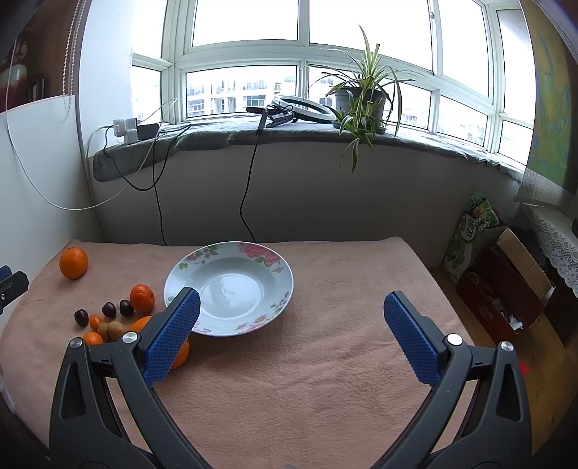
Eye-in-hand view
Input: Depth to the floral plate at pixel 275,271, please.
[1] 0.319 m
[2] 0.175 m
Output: [1]
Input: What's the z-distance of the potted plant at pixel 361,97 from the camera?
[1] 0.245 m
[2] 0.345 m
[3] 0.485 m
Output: [2]
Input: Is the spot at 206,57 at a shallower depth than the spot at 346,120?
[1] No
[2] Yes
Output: [1]
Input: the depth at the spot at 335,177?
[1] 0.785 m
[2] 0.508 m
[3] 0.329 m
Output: [2]
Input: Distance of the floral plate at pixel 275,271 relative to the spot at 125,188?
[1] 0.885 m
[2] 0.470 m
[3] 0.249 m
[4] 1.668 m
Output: [2]
